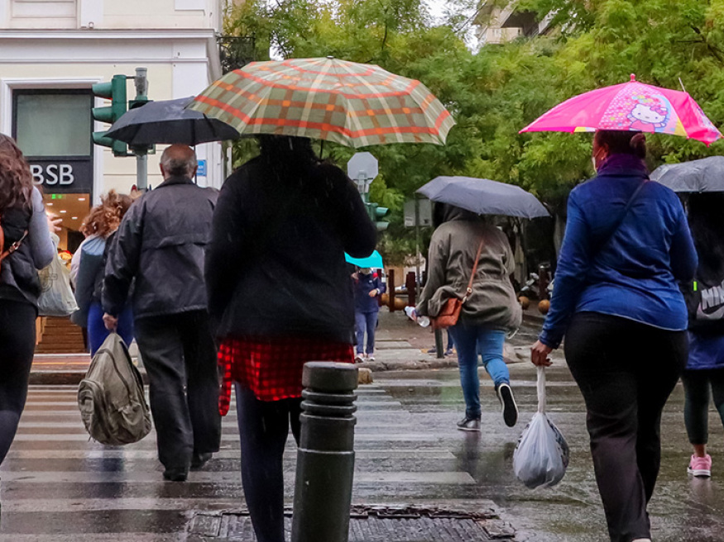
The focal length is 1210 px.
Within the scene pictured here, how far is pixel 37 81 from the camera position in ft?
67.3

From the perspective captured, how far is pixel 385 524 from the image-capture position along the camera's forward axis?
5.76m

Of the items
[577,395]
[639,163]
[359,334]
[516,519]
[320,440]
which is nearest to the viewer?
[320,440]

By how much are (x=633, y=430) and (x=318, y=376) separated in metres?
1.48

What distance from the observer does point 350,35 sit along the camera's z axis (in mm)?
30969

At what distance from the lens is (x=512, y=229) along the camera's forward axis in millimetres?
52955

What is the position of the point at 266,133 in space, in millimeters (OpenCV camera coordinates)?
(-356, -516, 4541)

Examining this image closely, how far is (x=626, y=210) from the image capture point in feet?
16.0

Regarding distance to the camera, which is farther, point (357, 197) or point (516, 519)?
point (516, 519)

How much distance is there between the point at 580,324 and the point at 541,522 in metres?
1.43

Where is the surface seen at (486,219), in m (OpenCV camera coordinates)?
(0.99, -0.41, 9.64)

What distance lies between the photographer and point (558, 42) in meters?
27.3

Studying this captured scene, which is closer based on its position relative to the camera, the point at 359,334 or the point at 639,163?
the point at 639,163

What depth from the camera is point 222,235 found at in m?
4.43

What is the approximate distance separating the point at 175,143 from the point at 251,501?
12.5 ft

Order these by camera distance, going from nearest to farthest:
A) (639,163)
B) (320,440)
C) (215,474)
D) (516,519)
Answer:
(320,440), (639,163), (516,519), (215,474)

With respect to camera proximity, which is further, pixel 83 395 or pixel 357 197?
pixel 83 395

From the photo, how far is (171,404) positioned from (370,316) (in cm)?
1185

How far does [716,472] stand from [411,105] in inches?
149

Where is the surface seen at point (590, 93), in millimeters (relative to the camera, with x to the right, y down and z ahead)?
(1054, -820, 5632)

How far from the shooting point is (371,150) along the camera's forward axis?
2884 cm

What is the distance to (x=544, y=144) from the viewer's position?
25833 millimetres

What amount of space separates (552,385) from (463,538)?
356 inches
